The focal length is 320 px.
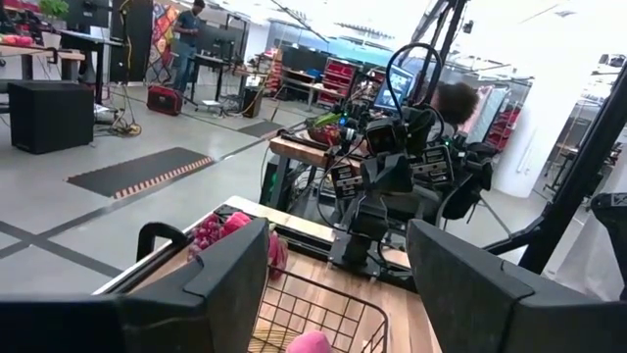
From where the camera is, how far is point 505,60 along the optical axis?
4.55 m

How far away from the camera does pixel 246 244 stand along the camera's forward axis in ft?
0.27

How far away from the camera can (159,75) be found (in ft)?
16.59

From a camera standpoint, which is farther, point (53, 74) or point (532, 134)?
point (532, 134)

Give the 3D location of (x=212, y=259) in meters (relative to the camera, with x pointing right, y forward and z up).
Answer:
(-0.024, 0.074, -0.019)

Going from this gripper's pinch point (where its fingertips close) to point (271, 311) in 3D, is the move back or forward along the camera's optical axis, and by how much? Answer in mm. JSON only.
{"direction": "forward", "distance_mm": 465}

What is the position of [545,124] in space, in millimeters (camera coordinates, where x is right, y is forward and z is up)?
(3198, 4361, 762)

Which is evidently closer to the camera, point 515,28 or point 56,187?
point 56,187

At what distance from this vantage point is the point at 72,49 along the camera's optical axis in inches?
123.83

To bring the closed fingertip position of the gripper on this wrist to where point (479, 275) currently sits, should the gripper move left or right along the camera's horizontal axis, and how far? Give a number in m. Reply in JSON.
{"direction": "right", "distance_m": 0.025}

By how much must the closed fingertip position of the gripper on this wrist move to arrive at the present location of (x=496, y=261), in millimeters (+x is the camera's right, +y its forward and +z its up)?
(32, -36, 0)

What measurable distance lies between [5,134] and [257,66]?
10.871 feet

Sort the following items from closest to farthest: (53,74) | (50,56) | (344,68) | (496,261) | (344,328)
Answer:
(496,261), (344,328), (50,56), (53,74), (344,68)

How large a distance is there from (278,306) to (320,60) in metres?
5.04

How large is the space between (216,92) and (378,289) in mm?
5195

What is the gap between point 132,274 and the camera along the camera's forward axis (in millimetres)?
554

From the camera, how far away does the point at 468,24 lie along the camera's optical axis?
4.58m

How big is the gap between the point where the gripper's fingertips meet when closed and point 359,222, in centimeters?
62.5

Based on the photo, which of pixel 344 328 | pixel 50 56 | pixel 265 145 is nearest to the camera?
pixel 344 328

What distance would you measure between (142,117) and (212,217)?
163.50 inches

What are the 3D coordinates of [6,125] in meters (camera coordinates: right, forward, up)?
(-2.859, 2.902, 0.498)

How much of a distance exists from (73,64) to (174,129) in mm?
1212

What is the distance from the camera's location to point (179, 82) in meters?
4.91

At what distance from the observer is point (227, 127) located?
15.240ft

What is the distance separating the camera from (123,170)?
2.73 metres

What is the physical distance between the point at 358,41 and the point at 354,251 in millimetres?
4817
